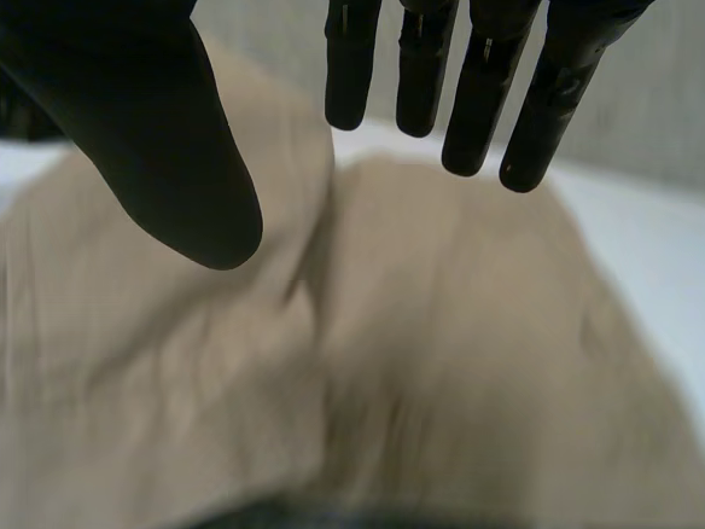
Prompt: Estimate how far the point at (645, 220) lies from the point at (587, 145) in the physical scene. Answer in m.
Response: 0.147m or so.

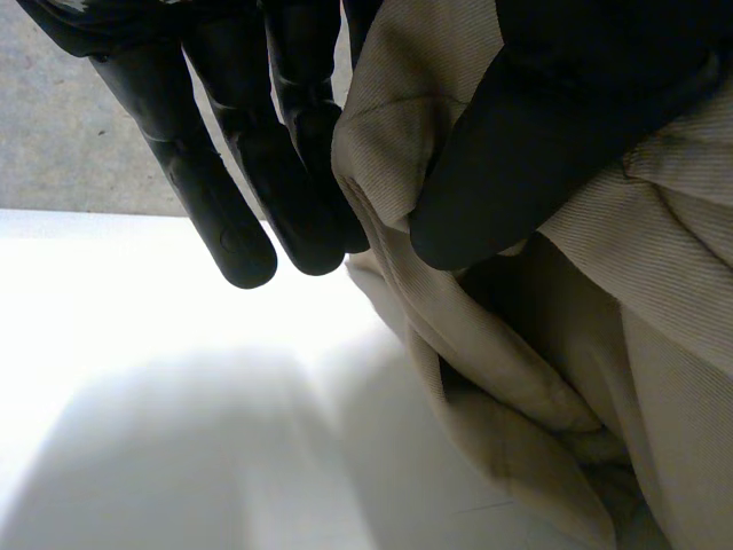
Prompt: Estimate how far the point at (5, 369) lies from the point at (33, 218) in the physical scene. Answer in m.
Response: 0.278m or so.

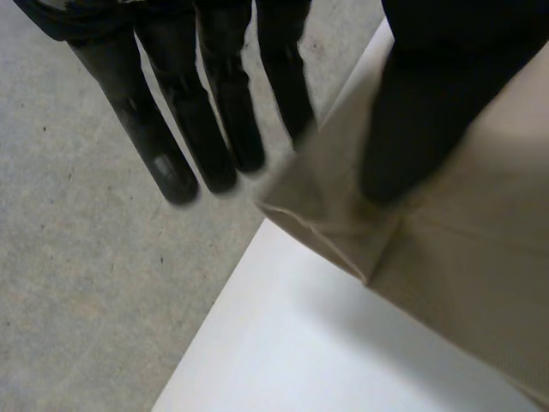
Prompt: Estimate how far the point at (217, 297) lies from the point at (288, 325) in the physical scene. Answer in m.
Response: 0.182m or so.

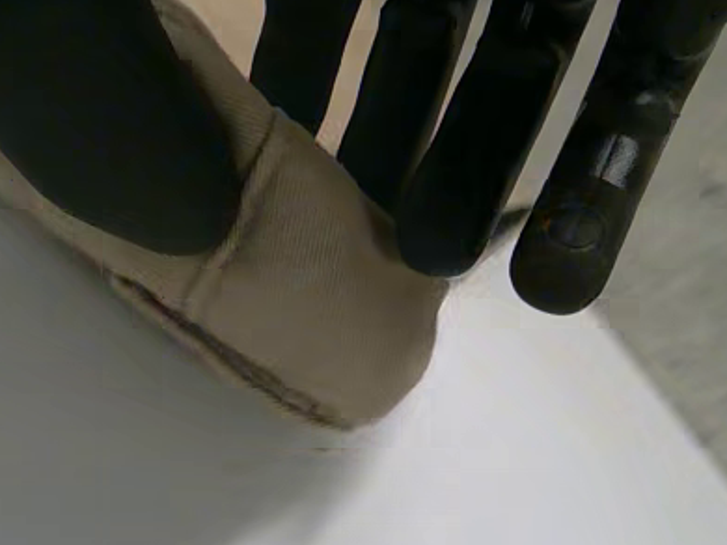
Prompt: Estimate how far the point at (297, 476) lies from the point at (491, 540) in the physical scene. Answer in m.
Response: 0.080m or so.

